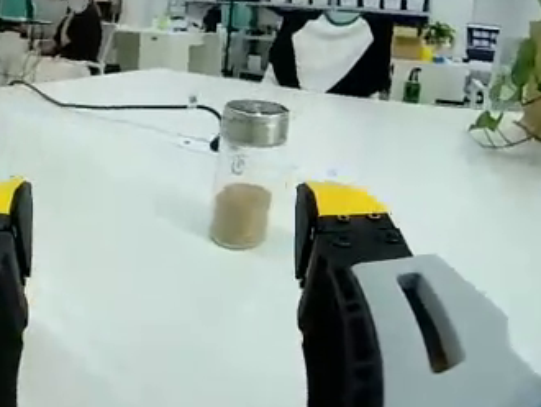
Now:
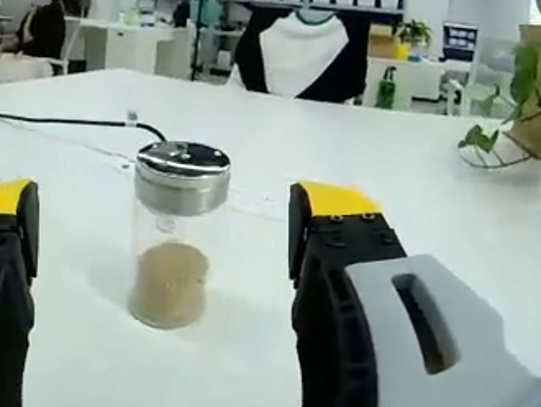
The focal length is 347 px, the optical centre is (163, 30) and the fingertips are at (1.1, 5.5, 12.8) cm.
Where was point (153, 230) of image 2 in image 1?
[227, 174]
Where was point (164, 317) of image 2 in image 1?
[240, 239]
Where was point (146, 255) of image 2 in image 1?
[224, 192]
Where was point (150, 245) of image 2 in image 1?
[225, 185]
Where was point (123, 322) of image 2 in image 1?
[205, 249]
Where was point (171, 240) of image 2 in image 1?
[242, 181]
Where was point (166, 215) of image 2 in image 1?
[238, 158]
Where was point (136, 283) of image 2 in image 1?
[217, 215]
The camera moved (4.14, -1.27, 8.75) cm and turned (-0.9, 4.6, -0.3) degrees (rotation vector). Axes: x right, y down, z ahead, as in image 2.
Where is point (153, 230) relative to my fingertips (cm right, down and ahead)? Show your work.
In image 1: (227, 174)
Lens distortion: too large to triangulate
Depth by eye ≈ 17.1 cm
Right of the camera ≈ -0.6 cm
Down from the camera ≈ 11.2 cm
Offset = (right, down, depth) - fingertips = (-0.6, 11.2, 17.1) - (1.1, 5.5, 12.8) = (-1.7, 5.7, 4.3) cm
Between the fingers? no
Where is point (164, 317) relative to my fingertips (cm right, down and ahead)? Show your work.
In image 1: (240, 239)
Lens distortion: too large to triangulate
Depth by eye ≈ 16.6 cm
Right of the camera ≈ 0.1 cm
Down from the camera ≈ 18.4 cm
Offset = (right, down, depth) - fingertips = (0.1, 18.4, 16.6) - (1.1, 5.5, 12.8) = (-1.0, 12.9, 3.8) cm
Between the fingers? no
